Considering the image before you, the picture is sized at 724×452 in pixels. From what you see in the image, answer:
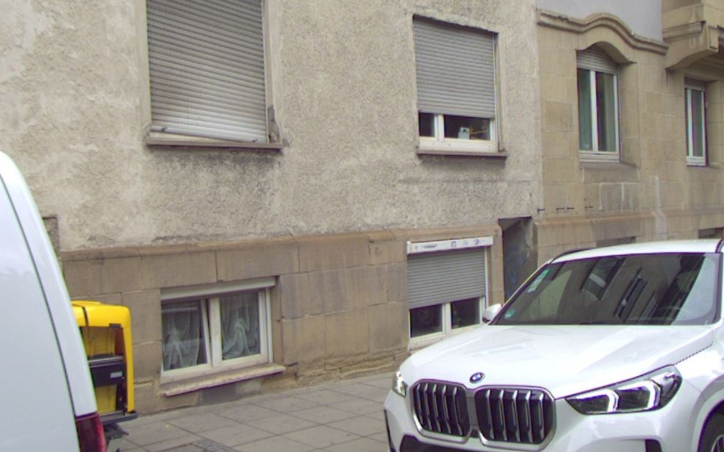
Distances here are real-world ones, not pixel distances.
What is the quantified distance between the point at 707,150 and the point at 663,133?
277cm

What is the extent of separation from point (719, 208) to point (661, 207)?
8.82ft

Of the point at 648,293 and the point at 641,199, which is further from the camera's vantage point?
the point at 641,199

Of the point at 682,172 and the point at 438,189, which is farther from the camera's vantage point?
the point at 682,172

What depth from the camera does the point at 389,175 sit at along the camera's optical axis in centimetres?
910

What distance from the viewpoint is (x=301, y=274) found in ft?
25.9

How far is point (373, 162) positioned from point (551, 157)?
12.9ft

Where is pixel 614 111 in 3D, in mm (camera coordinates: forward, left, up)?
(14130, -4543, 1994)

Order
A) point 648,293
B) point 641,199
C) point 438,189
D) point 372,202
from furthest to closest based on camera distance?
point 641,199 → point 438,189 → point 372,202 → point 648,293

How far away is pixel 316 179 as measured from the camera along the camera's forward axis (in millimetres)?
8267

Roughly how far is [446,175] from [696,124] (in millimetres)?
8747

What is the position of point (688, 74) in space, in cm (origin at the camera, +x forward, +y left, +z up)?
(1545, -635, 286)

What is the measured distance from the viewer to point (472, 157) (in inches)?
404

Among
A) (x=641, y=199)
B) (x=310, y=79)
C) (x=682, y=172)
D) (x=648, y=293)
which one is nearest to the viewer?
(x=648, y=293)

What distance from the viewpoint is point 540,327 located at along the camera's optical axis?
15.3 feet

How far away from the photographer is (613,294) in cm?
636

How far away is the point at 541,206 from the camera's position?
454 inches

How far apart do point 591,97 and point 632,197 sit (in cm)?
182

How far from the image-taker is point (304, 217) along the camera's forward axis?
8111mm

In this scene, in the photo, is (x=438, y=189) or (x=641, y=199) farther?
(x=641, y=199)

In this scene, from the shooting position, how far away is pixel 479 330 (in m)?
5.04

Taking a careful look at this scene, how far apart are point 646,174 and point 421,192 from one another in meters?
6.20

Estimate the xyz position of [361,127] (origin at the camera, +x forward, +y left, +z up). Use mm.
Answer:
(8755, 15, 1105)
